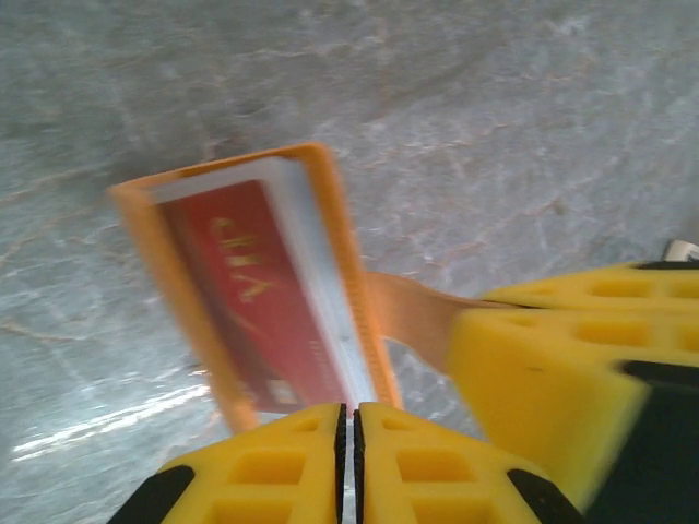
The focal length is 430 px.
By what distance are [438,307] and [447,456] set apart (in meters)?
0.04

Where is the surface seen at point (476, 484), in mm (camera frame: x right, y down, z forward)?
(19, 31, 60)

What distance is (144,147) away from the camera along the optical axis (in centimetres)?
14.9

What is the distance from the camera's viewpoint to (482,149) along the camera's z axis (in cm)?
22.3

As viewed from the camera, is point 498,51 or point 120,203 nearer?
point 120,203

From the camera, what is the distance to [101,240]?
149 mm

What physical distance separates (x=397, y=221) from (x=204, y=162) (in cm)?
9.2

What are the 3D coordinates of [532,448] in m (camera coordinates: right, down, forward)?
(0.032, 0.032, 0.073)

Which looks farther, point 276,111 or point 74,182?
point 276,111

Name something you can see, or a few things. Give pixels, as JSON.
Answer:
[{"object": "red plastic card", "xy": [262, 295]}]

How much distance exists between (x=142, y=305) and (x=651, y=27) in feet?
1.10

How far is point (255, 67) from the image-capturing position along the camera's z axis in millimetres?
161

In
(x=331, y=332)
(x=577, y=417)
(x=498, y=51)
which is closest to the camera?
(x=577, y=417)

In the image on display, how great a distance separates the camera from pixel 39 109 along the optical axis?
0.13 metres

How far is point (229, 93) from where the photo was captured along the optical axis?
6.26 inches

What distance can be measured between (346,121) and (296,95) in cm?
2.5

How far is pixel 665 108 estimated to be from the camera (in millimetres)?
295

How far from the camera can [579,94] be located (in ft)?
0.82
